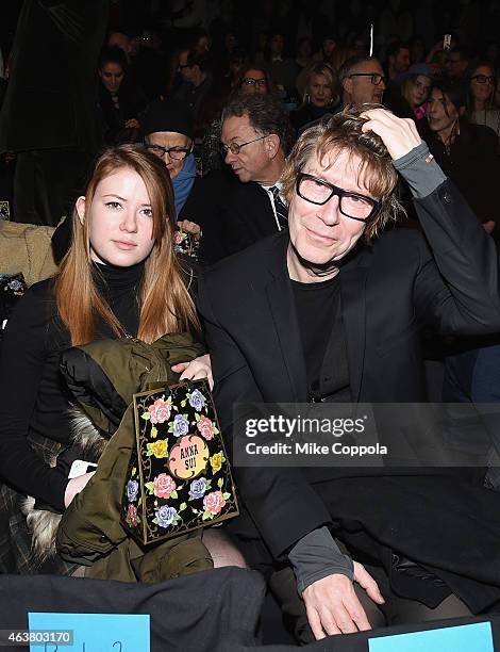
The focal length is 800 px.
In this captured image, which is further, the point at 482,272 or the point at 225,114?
the point at 225,114

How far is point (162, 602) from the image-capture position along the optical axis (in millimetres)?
1213

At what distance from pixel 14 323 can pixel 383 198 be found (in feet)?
3.14

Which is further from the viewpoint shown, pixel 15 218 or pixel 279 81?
pixel 279 81

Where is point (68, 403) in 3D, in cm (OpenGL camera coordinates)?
(-45, -19, -199)

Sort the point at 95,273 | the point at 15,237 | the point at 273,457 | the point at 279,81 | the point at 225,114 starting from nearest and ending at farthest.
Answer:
the point at 273,457
the point at 95,273
the point at 15,237
the point at 225,114
the point at 279,81

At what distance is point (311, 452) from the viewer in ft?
5.97

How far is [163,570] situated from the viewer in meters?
1.62

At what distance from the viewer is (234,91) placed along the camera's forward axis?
4.70m

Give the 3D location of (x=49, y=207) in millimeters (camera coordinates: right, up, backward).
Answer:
(-1000, 591, -3980)

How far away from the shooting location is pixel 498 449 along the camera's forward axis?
1833 millimetres

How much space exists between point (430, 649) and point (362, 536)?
538 mm

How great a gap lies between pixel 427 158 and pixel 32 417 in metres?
1.15

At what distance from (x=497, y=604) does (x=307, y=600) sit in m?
0.35

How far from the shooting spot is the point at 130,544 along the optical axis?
5.56 feet

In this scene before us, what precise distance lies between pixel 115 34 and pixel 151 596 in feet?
22.0

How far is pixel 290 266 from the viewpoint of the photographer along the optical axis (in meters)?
1.94

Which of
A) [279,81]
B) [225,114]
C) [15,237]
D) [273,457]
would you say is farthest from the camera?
[279,81]

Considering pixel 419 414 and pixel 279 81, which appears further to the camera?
pixel 279 81

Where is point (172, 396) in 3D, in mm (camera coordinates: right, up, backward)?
(-154, -141, -1597)

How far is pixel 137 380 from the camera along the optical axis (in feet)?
5.57

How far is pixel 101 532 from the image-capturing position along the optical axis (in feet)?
5.41

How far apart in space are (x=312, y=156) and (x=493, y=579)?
966 mm
